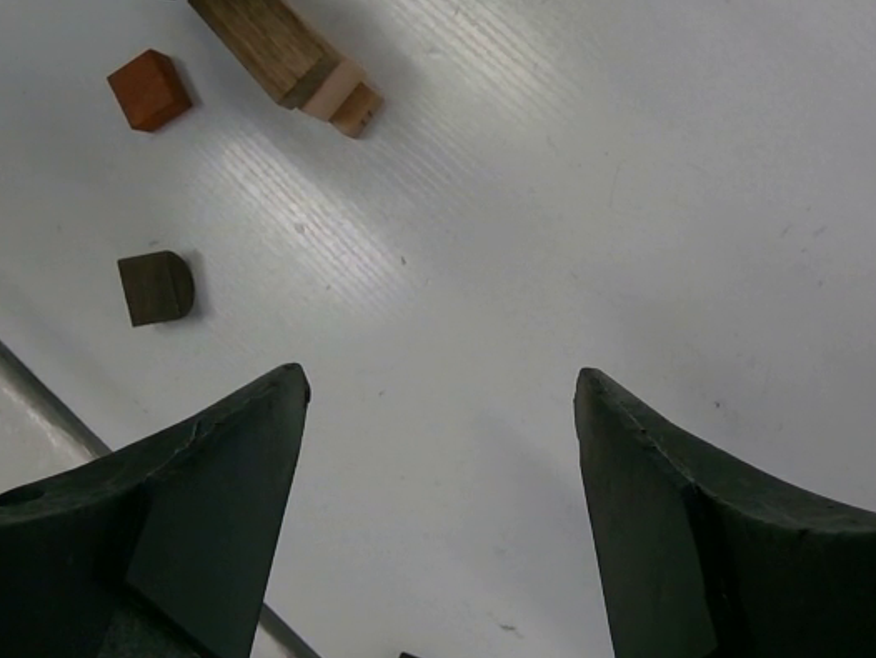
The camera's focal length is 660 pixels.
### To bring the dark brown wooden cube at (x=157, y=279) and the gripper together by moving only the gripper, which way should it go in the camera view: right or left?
left

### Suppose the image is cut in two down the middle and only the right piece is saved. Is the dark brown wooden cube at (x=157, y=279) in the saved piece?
no

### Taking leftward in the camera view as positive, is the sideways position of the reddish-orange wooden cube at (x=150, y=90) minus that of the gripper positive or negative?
positive

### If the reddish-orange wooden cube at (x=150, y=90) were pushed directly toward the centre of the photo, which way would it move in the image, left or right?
right

